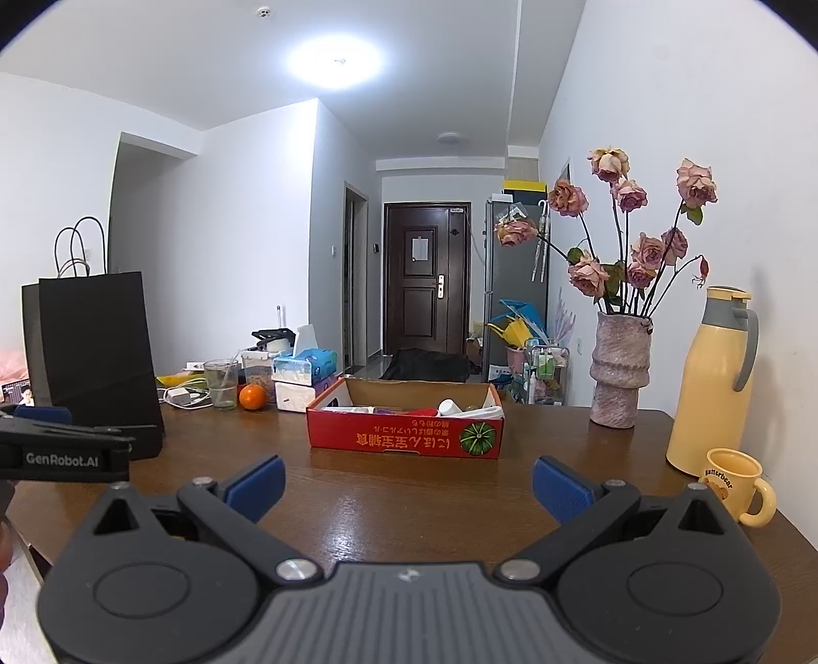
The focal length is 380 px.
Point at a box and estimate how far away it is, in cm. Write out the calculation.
Location: (415, 434)
Edges: (306, 413), (503, 422)
Size in the image = √((503 − 306)² + (422 − 413)²) = 197 px
Real size ≈ 32.4 cm
Depth = focal length × real size ÷ size in the image = 380 × 32.4 ÷ 197 = 62.5 cm
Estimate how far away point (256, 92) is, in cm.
238.7
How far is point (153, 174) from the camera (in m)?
3.069
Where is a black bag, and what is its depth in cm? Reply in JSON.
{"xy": [89, 360], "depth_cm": 47.8}
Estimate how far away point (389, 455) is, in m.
0.616
